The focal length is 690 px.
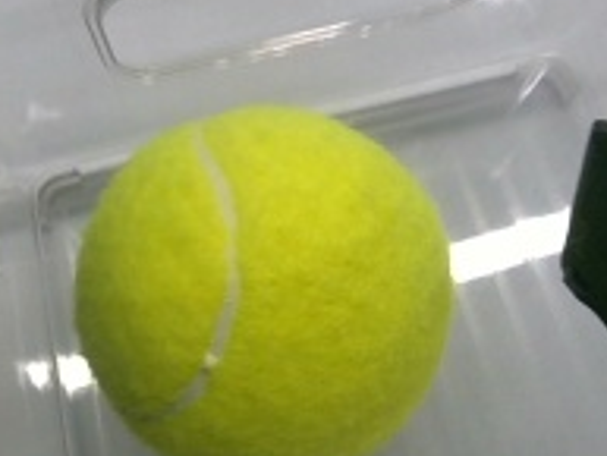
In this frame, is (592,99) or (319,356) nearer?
(319,356)

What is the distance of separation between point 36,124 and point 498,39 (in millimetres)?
132

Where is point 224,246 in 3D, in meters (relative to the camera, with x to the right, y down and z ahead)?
(-0.014, 0.003, 0.123)

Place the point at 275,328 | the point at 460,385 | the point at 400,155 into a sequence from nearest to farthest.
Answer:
1. the point at 275,328
2. the point at 460,385
3. the point at 400,155

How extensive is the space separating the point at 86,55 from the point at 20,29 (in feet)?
0.06

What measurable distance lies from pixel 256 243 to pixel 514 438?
81 mm

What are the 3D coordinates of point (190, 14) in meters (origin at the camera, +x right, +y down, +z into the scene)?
(-0.033, -0.063, 0.196)

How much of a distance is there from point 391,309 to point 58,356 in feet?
0.28

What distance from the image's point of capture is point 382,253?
129mm

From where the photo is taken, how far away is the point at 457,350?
0.17m

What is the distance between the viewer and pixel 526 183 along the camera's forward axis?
18.3 centimetres

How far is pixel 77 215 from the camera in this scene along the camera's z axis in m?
0.18

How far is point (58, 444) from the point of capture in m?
0.16

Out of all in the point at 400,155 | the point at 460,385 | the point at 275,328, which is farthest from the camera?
the point at 400,155

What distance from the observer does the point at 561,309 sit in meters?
0.17

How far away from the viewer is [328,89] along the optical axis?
192 mm

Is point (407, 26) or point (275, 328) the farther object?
point (407, 26)

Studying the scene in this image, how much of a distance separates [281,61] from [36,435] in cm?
11.7

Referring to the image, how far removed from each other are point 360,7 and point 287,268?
4.23 inches

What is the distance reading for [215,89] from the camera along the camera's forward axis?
186 millimetres

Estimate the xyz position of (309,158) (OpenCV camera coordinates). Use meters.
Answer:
(0.001, -0.013, 0.133)

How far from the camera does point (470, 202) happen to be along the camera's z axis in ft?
0.59

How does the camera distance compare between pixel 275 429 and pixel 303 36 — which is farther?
pixel 303 36
